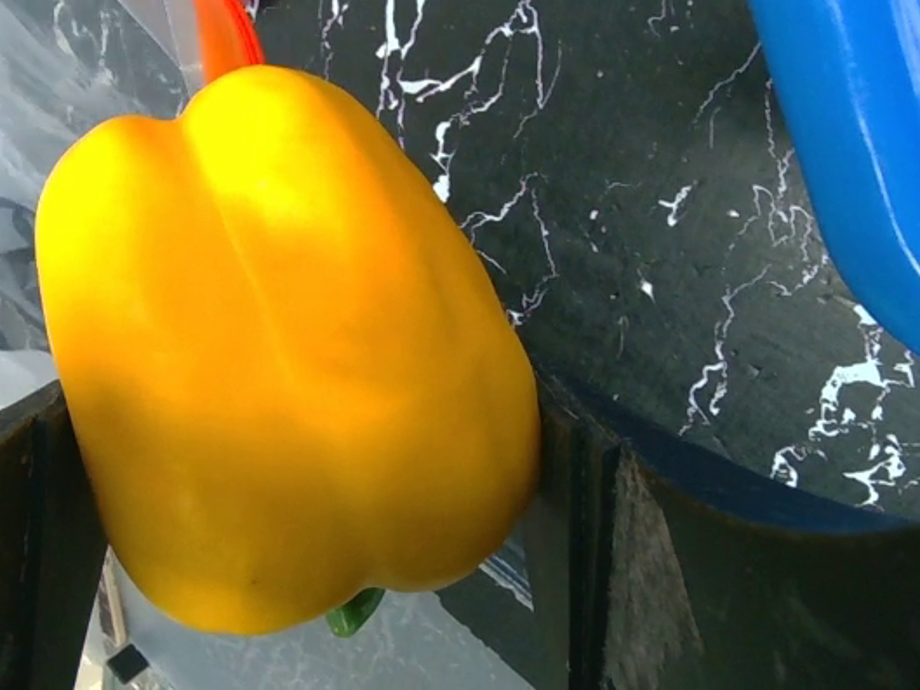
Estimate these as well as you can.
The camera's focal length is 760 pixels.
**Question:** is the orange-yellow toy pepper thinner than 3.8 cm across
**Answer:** no

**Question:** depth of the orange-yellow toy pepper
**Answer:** 9.9 cm

